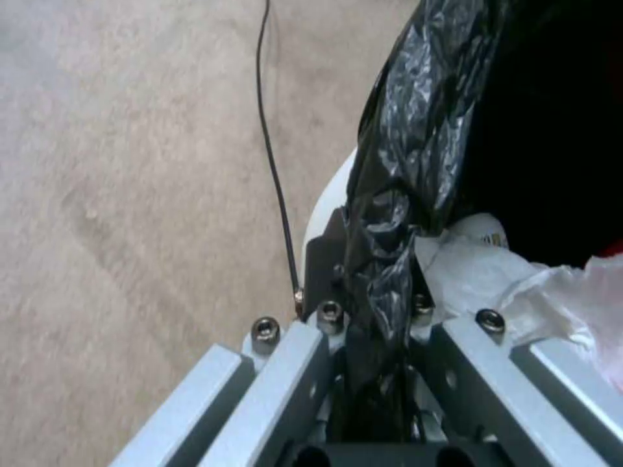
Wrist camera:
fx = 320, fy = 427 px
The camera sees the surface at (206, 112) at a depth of 50 centimeters.
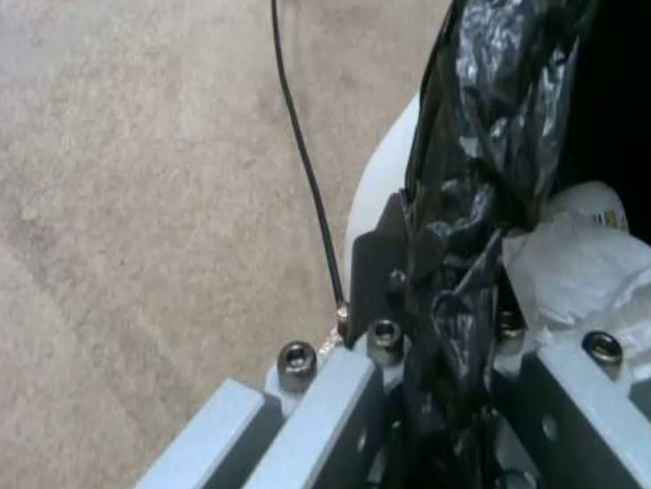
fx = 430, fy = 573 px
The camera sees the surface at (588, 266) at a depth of 17 centimeters.
